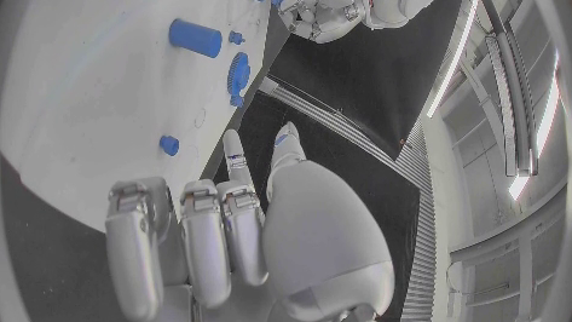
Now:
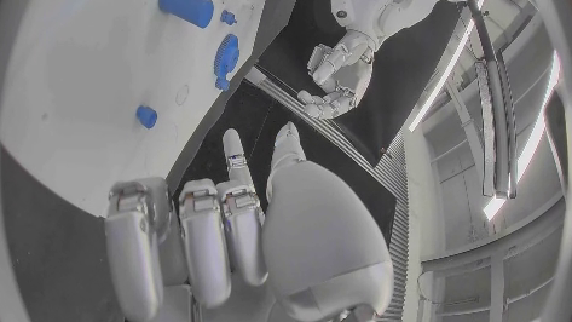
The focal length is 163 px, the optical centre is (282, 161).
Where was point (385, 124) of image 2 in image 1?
[401, 114]
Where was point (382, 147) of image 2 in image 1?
[402, 138]
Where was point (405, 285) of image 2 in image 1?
[434, 278]
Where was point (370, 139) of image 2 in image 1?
[389, 132]
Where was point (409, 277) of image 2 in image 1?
[438, 270]
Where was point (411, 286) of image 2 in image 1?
[441, 279]
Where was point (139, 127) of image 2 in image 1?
[163, 156]
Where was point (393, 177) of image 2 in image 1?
[415, 168]
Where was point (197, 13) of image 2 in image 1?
[207, 46]
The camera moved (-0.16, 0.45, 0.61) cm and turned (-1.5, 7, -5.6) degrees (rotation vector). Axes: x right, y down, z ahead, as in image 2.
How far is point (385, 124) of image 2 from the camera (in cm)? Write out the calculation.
Same point in image 1: (401, 114)
Lens distortion: too large to triangulate
Depth by eye ≈ 103.3 cm
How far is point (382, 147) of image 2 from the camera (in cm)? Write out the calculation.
Same point in image 1: (402, 138)
Lens distortion: too large to triangulate
Depth by eye ≈ 115.0 cm
